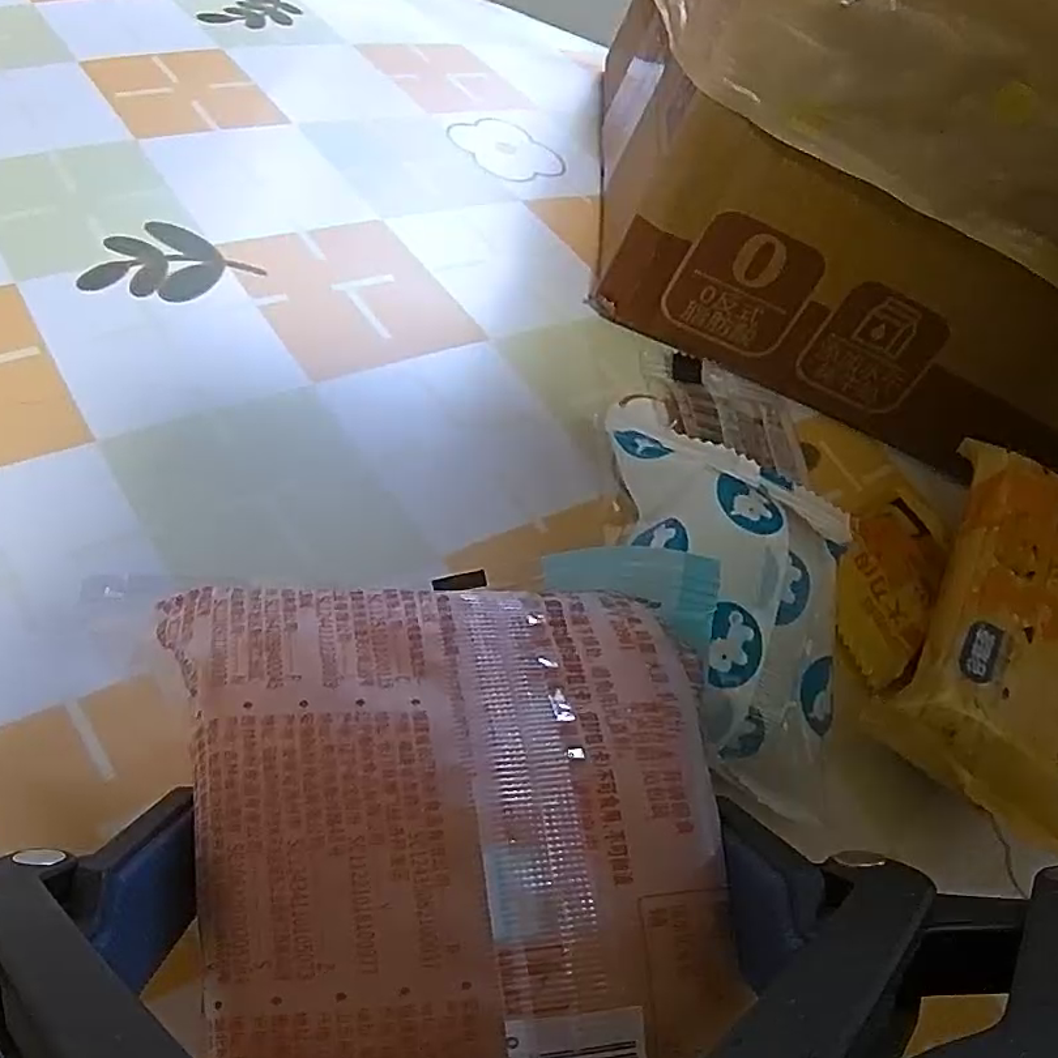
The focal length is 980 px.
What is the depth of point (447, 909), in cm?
11.9
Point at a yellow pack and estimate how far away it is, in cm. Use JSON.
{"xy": [988, 649], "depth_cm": 19.9}
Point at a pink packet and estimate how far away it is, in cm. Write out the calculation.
Position in the image: (451, 819)
Edge pixels: (197, 859), (714, 803)
Apparent size = √((714 − 197)² + (859 − 803)²) = 520 px
Real size ≈ 7.0 cm
Depth = focal length × real size / apparent size = 980 × 7.0 / 520 = 13.2 cm
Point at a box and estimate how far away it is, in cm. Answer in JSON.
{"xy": [988, 88], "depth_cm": 18.9}
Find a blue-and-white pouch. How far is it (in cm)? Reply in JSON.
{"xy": [741, 597], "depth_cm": 19.0}
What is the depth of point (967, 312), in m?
0.24
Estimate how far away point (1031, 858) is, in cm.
22.0
